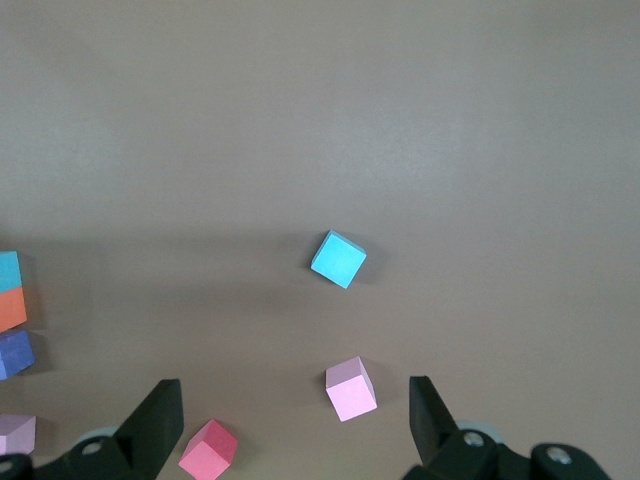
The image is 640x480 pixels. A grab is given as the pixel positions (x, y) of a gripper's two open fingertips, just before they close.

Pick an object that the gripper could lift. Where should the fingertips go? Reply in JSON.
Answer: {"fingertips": [[315, 243], [361, 270]]}

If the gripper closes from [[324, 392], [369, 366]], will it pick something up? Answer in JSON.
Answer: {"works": true}

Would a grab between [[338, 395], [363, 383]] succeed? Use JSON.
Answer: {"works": false, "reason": "too_narrow"}

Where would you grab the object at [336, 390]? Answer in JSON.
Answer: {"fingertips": [[327, 397], [373, 378]]}

